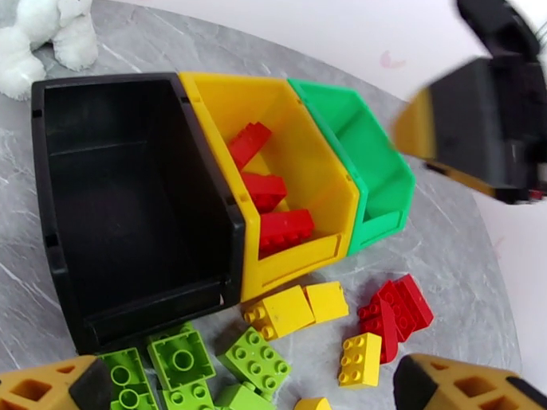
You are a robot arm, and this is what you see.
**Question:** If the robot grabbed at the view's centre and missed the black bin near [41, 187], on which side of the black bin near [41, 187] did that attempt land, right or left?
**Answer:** right

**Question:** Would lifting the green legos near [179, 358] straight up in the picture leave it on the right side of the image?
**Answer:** no

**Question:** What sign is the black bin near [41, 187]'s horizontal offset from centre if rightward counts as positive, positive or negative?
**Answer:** negative

